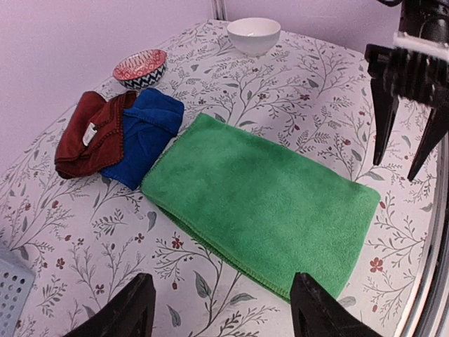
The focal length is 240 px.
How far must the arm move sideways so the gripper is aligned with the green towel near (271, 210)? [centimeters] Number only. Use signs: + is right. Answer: +5.4
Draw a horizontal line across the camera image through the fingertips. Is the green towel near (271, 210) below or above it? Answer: above
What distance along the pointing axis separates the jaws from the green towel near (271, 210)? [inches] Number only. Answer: 5.9
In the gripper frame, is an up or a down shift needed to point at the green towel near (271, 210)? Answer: down
